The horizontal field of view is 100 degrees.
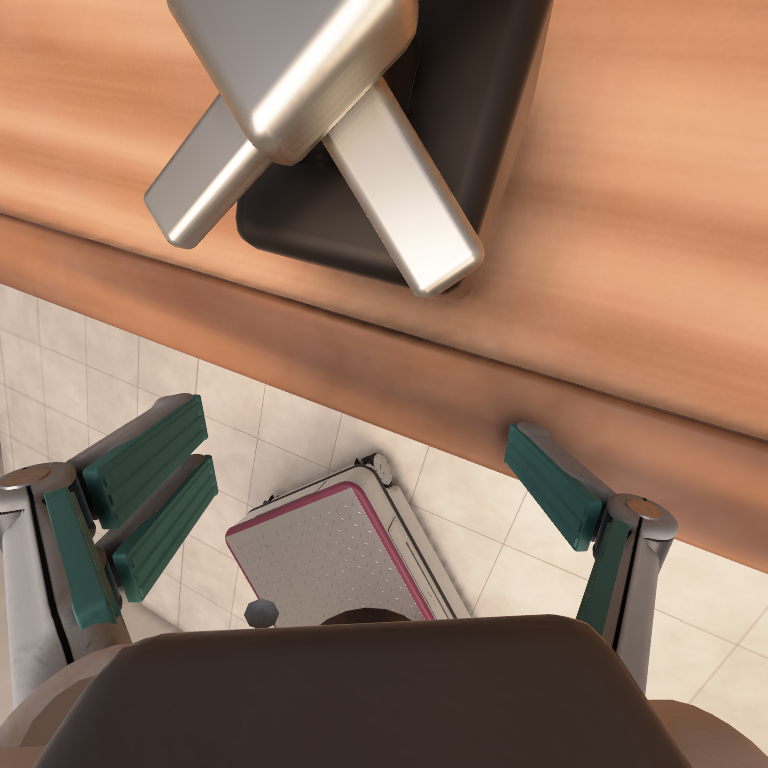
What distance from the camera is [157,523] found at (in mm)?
95

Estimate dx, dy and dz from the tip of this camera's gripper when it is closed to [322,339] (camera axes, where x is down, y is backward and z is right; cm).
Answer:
(-4.7, -3.1, -2.3)

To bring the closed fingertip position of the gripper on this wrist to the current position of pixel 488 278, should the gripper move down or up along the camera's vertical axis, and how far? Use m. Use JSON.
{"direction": "up", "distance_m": 0.071}

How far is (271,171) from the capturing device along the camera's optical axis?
0.312 ft

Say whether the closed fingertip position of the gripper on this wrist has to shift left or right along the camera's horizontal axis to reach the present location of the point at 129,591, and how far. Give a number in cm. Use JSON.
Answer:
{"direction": "left", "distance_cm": 6.1}

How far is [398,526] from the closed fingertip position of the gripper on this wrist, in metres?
0.828

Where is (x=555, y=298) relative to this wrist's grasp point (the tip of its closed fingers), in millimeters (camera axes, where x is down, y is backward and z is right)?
(-60, -3, 80)

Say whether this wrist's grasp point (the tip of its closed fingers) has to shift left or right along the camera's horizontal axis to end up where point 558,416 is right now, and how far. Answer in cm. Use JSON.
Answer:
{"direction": "right", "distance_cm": 8.3}

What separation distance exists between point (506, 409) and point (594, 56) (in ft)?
0.436

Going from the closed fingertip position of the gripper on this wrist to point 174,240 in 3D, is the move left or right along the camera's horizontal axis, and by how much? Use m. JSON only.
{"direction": "left", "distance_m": 0.045}

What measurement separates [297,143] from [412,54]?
3.9 cm

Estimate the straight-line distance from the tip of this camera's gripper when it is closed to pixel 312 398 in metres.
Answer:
0.053

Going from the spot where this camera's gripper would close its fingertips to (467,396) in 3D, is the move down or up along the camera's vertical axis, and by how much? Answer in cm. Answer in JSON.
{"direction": "up", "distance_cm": 1.9}

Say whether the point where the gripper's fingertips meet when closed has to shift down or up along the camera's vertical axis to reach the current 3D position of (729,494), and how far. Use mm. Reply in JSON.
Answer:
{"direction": "down", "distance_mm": 18}

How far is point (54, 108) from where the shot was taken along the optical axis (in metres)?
0.194

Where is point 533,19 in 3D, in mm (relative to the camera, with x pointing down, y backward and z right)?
(-82, -71, 34)

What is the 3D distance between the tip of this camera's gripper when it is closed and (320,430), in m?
0.981

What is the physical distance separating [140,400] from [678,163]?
165.6cm

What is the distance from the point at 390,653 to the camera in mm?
18

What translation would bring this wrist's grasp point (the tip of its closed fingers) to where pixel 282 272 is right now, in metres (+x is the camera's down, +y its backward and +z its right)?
(-0.084, -0.039, -0.046)
